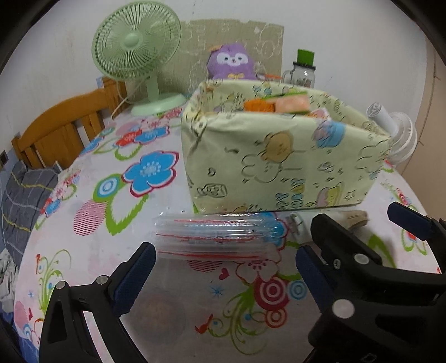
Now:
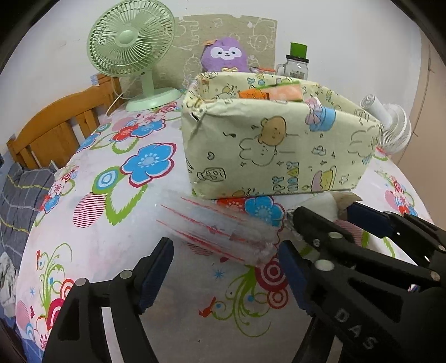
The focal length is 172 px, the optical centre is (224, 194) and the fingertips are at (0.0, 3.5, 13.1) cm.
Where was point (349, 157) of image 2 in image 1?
[356, 173]
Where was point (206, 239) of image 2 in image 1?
[205, 256]
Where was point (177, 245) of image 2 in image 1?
[176, 261]
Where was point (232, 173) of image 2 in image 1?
[234, 189]
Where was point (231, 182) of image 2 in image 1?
[232, 198]
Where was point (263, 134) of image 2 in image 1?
[267, 150]
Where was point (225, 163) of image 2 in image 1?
[226, 179]
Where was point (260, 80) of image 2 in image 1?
[266, 88]
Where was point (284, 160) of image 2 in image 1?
[289, 177]
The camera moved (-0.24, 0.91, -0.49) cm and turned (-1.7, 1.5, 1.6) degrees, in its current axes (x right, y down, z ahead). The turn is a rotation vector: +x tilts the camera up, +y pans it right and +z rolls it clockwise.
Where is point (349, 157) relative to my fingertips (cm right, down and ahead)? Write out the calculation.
Same point in image 1: (356, 173)
Lens distortion: too large to triangulate
Depth ≈ 13.2 cm
Right of the camera ≈ 12.1 cm
Down from the camera ≈ -3.6 cm
From the fingertips = (right, down, depth) - fingertips = (12.1, -3.6, 13.2) - (0.0, 3.5, 13.1) = (12.1, -7.1, 0.1) cm
Is that point where the fingertips would close? no
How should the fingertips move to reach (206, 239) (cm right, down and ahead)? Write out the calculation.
Same point in image 1: (205, 256)
Lens distortion: too large to triangulate
Depth ≈ 14.2 cm
Right of the camera = (x - centre x) × depth / focal length = (206 - 224) × 14.2 / 172 = -1.5 cm
Down from the camera = (y - centre y) × depth / focal length = (239 - 194) × 14.2 / 172 = 3.7 cm
From the fingertips = (right, down, depth) - fingertips = (-1.5, 3.7, 14.2) - (0.0, 3.5, 13.1) = (-1.5, 0.2, 1.1) cm
Is that point where the fingertips would close? maybe
